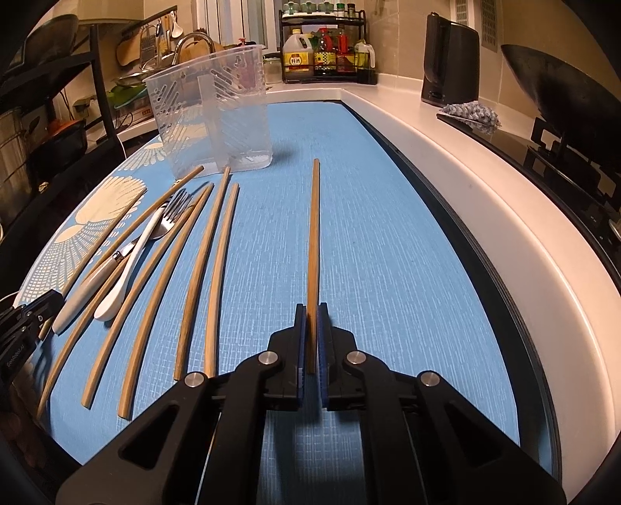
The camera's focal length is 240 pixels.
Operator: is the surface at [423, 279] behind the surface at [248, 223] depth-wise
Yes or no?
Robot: no
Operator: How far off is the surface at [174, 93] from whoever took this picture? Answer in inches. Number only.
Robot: 7.9
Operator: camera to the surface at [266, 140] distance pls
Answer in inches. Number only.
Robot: 10.2
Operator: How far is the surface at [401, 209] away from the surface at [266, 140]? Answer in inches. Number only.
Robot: 6.9
